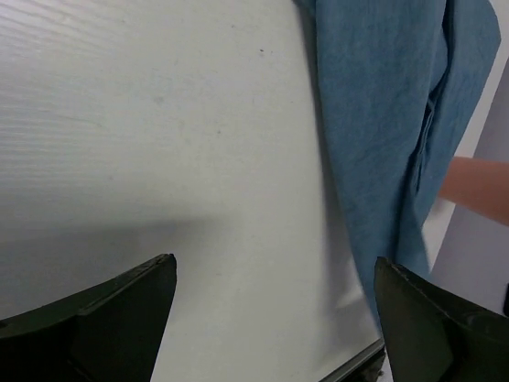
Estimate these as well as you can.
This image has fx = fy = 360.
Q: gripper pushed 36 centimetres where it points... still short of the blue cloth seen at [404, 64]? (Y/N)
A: N
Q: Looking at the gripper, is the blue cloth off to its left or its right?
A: right
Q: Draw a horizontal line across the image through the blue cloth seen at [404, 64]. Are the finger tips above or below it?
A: below
